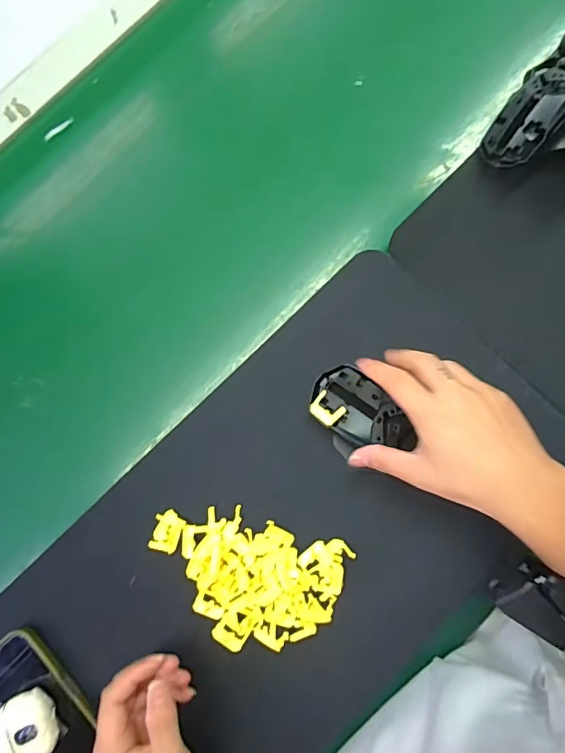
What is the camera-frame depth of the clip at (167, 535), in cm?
41.5
